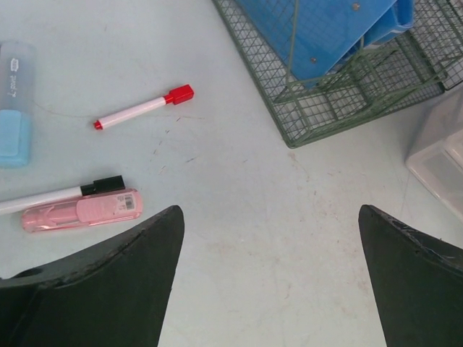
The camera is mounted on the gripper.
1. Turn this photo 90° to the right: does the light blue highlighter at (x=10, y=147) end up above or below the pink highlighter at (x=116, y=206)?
Above
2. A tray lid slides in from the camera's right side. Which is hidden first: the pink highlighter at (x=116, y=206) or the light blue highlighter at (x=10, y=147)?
The pink highlighter
